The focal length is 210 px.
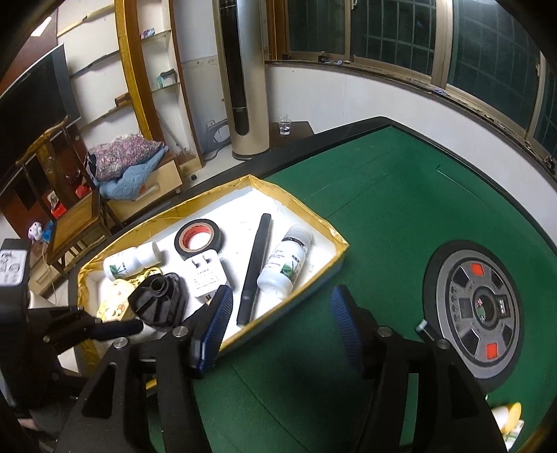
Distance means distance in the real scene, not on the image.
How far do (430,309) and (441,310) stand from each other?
1.7 centimetres

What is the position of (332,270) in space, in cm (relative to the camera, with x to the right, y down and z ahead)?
(5.4, 3.5, 21.0)

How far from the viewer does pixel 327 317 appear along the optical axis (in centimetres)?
19.7

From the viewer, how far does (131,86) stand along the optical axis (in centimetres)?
97.6

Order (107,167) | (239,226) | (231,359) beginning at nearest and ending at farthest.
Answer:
(231,359), (239,226), (107,167)

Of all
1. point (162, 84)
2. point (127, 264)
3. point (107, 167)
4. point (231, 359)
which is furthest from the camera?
point (162, 84)

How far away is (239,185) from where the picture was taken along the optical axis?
299 mm

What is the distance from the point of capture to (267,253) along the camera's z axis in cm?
24.5

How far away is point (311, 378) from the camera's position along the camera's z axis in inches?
6.26

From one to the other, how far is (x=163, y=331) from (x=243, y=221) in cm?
17.0

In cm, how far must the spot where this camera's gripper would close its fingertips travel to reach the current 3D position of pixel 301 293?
5.5

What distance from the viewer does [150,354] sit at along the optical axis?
0.214 feet

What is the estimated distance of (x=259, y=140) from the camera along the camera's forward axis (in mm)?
1720

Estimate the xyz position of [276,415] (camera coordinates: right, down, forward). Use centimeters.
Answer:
(-0.3, 15.5, 13.7)

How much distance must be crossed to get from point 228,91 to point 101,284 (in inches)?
64.57

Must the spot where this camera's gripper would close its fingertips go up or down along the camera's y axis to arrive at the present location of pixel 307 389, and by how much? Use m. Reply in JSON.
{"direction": "down", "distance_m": 0.099}

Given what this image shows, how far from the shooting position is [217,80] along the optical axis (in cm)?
147.4

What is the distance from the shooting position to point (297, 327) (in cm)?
19.3

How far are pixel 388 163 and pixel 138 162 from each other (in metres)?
1.453

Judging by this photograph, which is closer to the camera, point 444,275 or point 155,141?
point 444,275

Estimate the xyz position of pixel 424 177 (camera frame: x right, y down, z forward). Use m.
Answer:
(0.290, -0.116, 0.347)

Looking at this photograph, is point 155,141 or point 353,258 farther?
point 155,141

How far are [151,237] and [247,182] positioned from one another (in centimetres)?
15.8

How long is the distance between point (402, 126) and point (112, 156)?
1552 mm

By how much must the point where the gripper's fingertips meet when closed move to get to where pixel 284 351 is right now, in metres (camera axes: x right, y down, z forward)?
(0.004, 0.069, 0.048)

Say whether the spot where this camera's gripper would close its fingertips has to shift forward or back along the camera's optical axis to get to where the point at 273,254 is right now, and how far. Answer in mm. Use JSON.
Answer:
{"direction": "forward", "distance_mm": 83}

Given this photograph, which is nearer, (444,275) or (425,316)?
(425,316)
